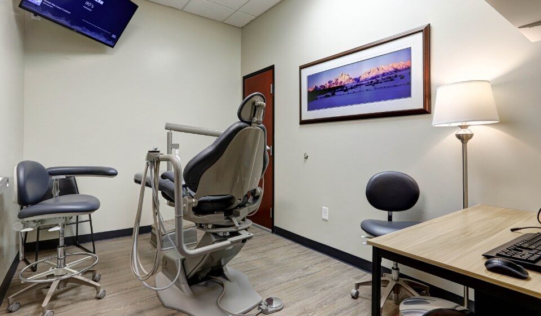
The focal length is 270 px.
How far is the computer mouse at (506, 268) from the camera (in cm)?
74.7
